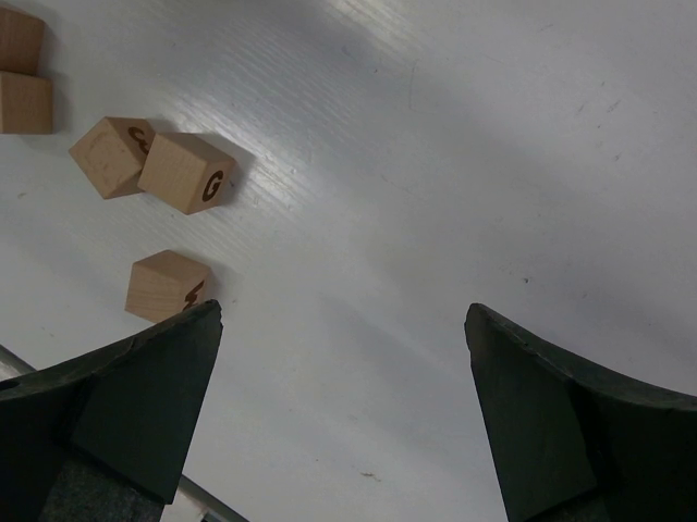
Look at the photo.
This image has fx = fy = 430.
Prompt: Which direction of camera yaw, right or left, would take the cube near (112,151) farther from the middle of the image?
Options: left | right
Response: right

Prompt: Suppose the cube near (112,151) is slid to the left in the camera's view while the gripper stays still. Relative to the gripper, is the cube near (112,151) moving toward it or away from it?
Options: toward it | away from it
Response: away from it

Prompt: If this photo were cropped to just its right half, would most of the wood block near (187,171) survive the crop?
Options: yes | no
Response: no

